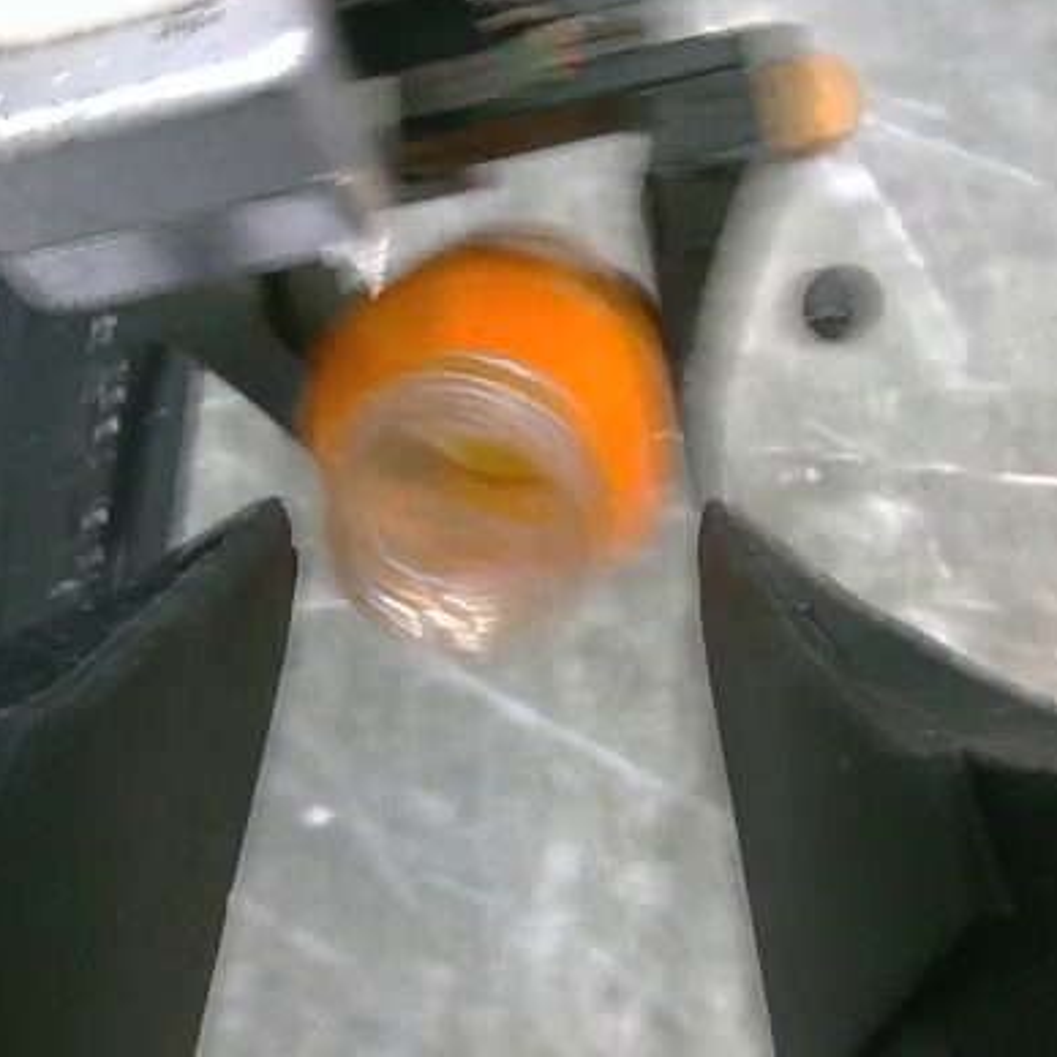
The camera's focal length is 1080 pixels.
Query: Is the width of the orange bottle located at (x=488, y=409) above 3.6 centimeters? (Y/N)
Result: Y.
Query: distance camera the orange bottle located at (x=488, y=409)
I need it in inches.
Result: 6.2
